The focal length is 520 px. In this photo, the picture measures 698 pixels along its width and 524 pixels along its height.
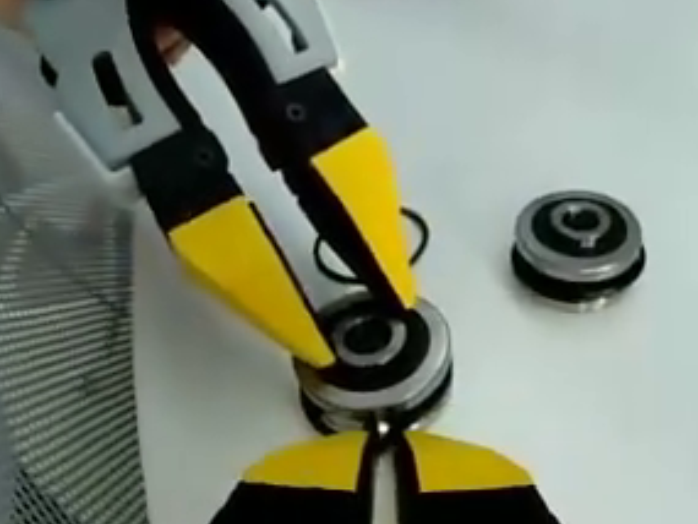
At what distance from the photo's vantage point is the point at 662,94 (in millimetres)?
251

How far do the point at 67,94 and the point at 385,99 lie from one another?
0.211m

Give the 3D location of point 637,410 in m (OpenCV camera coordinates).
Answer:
(0.076, 0.043, 0.121)

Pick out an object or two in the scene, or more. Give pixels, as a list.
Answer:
- rubber ring (424, 241)

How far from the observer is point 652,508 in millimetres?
99

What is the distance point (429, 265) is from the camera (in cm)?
18.0

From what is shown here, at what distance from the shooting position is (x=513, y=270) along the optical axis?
16.5 centimetres

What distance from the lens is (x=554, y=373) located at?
137 millimetres

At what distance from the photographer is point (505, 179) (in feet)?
0.698

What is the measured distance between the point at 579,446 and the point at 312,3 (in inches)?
5.76

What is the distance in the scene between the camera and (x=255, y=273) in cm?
12.2

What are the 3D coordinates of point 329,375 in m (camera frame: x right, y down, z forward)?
(-0.005, 0.029, 0.130)

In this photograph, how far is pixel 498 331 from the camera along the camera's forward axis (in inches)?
6.00

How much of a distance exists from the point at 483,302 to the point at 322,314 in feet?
0.176

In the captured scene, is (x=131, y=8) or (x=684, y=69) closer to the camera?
(x=131, y=8)

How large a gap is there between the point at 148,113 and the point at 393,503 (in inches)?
4.51

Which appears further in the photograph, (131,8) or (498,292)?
(498,292)

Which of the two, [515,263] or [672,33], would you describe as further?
[672,33]
